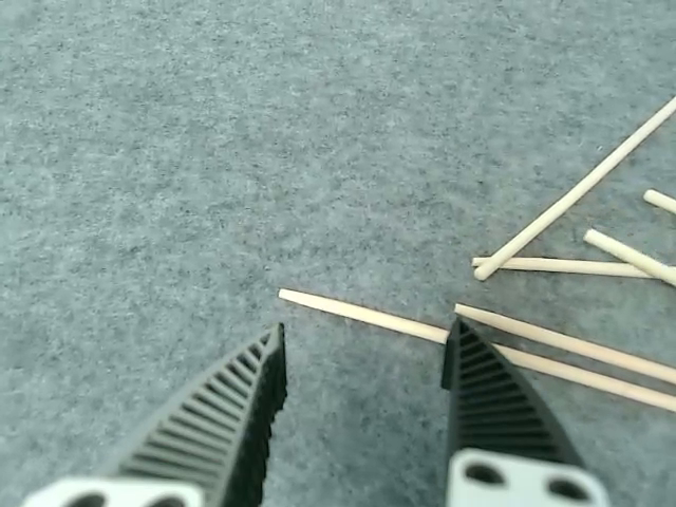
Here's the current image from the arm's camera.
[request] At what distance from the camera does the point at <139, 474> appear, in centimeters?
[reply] About 8.2 centimeters
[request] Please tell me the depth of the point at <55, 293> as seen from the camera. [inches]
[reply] About 7.9 inches
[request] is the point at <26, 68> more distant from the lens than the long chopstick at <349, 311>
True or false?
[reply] True
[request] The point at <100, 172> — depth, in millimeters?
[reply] About 227 millimeters
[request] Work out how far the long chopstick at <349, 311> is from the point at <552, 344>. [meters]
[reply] About 0.083 meters
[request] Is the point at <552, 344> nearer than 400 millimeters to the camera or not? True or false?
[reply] True
